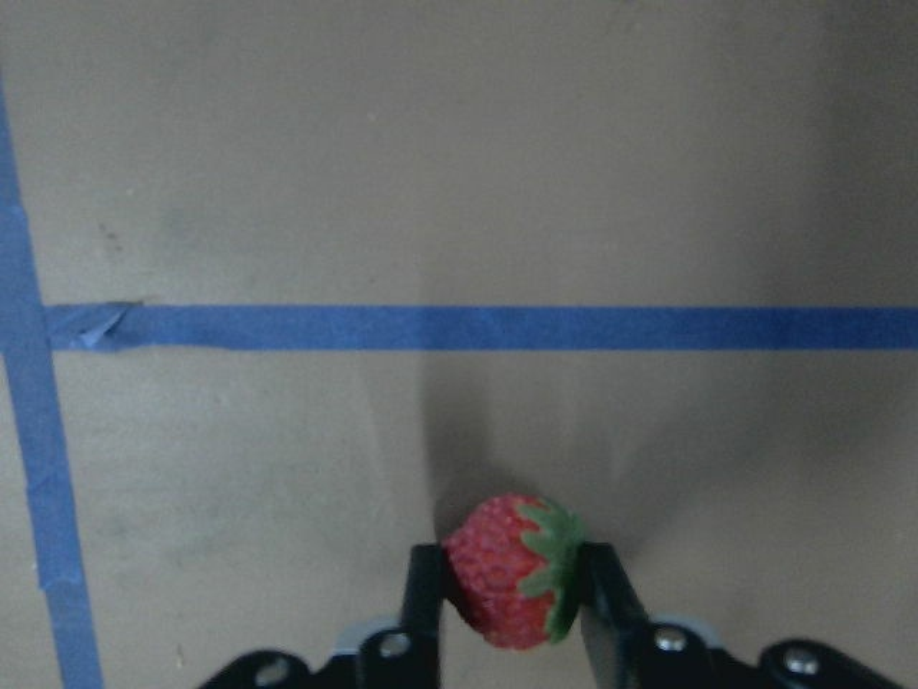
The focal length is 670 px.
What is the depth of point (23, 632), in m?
0.16
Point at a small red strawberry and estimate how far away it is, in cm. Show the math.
Location: (511, 553)
Opposite edges: (504, 646), (517, 494)
Span in the image = √((517 - 504)² + (646 - 494)²) = 153 px
Real span ≈ 3.2 cm
Distance = focal length × real span / span in the image = 670 × 3.2 / 153 = 14.0 cm
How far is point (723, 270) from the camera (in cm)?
14.5
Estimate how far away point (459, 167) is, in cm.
13.5
